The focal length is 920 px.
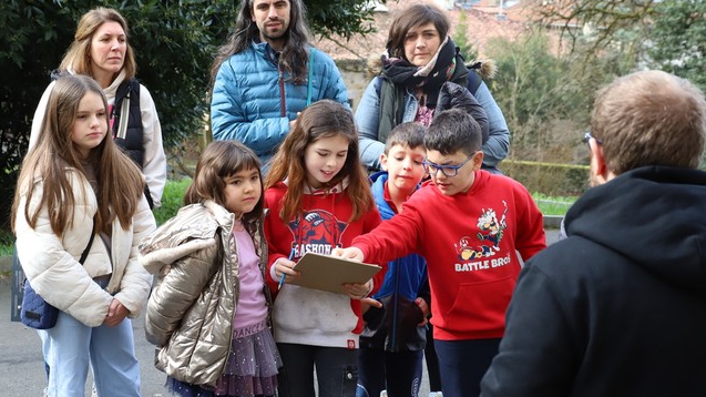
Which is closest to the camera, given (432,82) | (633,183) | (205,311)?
(633,183)

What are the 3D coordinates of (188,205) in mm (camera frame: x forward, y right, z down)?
(4031, -720, 32)

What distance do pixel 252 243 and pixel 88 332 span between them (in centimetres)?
83

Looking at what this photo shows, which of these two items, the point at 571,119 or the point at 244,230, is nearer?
the point at 244,230

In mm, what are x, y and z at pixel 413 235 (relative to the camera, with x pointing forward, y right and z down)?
(3938, 261, 159)

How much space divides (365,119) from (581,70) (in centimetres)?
1862

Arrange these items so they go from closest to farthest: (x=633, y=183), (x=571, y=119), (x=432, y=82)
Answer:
(x=633, y=183)
(x=432, y=82)
(x=571, y=119)

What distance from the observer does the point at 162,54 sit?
10.2 m

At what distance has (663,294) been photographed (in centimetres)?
210

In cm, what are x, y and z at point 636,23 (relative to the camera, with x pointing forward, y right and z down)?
(2216, 680, -418)

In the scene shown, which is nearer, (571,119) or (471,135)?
(471,135)

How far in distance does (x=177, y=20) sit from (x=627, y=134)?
27.5ft

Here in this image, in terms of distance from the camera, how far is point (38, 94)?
34.7 ft

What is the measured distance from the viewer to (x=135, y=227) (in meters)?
4.28

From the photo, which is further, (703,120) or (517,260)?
(517,260)

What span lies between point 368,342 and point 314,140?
3.56ft

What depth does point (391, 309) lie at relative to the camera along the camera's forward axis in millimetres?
4571

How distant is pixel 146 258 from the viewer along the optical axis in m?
3.83

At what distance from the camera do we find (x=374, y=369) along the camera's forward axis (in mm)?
4658

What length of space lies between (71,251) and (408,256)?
164 centimetres

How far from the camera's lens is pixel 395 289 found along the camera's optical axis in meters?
4.60

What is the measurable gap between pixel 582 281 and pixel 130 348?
2.70 m

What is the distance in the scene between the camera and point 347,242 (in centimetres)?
415
